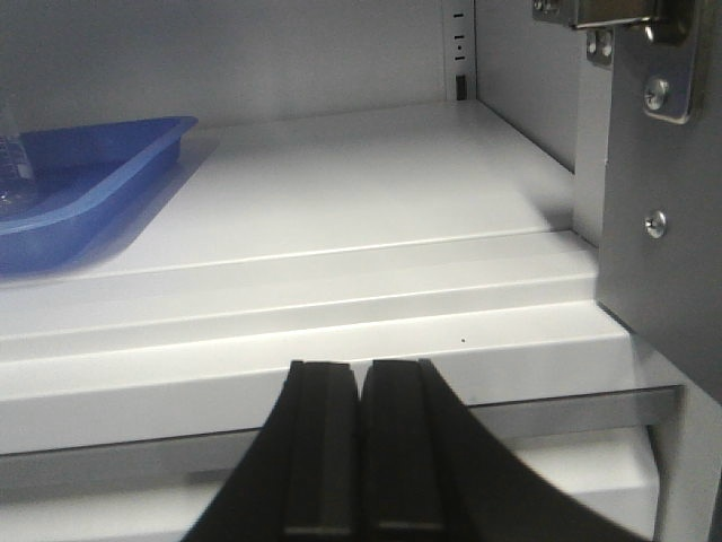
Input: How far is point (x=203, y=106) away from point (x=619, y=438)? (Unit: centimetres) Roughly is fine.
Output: 50 cm
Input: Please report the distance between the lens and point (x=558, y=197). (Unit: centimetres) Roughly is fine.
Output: 29 cm
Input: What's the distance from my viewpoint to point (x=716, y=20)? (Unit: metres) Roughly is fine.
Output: 0.14 m
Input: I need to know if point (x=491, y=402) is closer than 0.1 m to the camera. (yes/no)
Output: No
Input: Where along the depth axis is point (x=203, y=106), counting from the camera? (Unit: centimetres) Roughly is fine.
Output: 58 cm
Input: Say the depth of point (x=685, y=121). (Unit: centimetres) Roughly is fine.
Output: 15 cm
